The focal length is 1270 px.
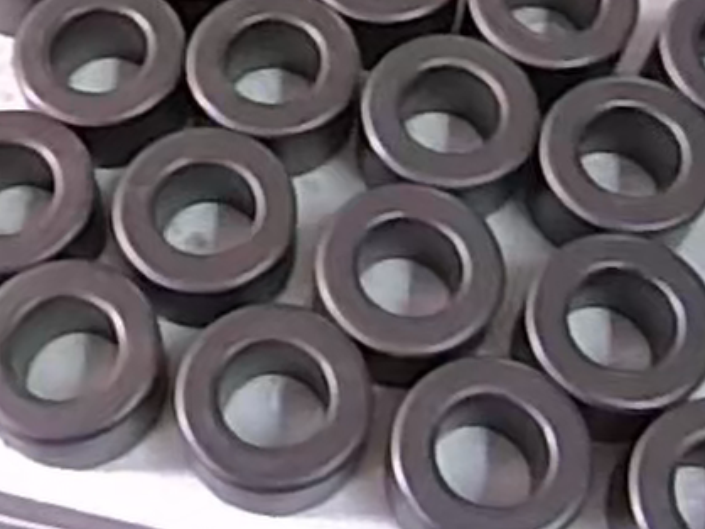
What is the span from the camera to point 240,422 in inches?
17.11

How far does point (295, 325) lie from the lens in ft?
1.334

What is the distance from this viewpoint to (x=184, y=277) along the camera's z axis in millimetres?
425

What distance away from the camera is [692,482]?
17.23 inches

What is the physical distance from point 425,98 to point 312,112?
0.157 feet

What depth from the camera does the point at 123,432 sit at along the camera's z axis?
16.58 inches

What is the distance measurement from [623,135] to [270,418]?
169mm

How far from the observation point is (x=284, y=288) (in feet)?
1.462

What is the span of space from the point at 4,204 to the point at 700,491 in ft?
0.866

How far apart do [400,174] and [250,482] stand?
11.9 centimetres

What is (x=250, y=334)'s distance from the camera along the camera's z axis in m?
0.405

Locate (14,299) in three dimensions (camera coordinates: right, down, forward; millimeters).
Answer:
(-110, 11, 406)

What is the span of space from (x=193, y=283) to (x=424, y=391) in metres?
0.086

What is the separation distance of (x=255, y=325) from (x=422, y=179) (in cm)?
8.2

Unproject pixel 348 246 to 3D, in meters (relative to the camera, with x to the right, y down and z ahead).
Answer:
(-0.002, -0.006, 0.420)

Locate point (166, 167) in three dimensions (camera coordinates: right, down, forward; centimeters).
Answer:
(-6.3, -3.3, 42.5)

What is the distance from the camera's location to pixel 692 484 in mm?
437

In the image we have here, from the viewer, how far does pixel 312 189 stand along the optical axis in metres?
0.468
